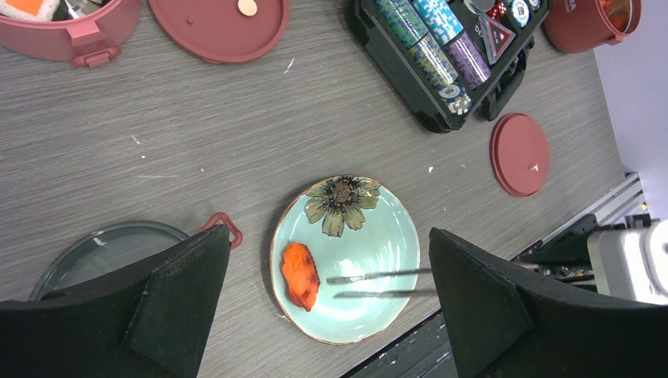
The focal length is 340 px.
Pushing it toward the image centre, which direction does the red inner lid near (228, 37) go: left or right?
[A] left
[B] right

B

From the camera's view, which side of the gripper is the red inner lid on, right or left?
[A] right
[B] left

B

